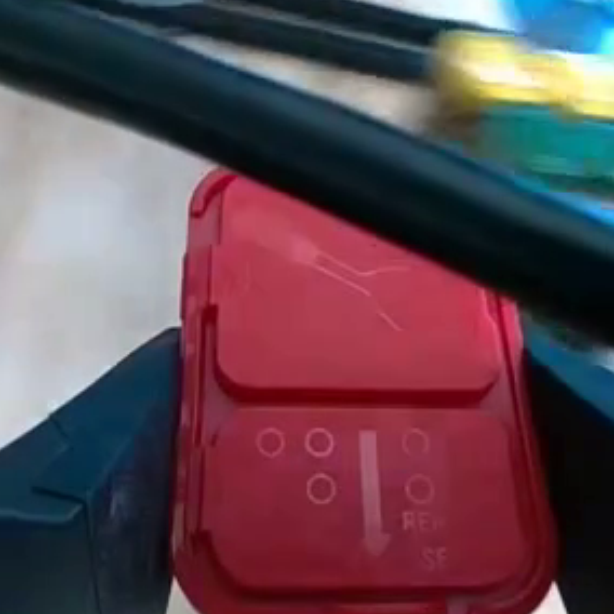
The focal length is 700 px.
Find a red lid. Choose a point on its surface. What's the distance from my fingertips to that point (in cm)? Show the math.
Where the fingertips would meet: at (347, 360), depth ≈ 10.9 cm
Red lid: at (366, 517), depth ≈ 7.8 cm
Forward = object depth - fingertip depth = 7.8 - 10.9 = -3.1 cm
Right of the fingertips ≈ -0.1 cm
Down from the fingertips ≈ 1.2 cm
Total distance = sqrt(forward^2 + right^2 + down^2) = sqrt((-3.1)^2 + (-0.1)^2 + 1.2^2) = 3.3 cm
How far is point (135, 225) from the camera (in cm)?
40.5
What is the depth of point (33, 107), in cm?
43.5
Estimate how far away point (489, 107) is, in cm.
32.7
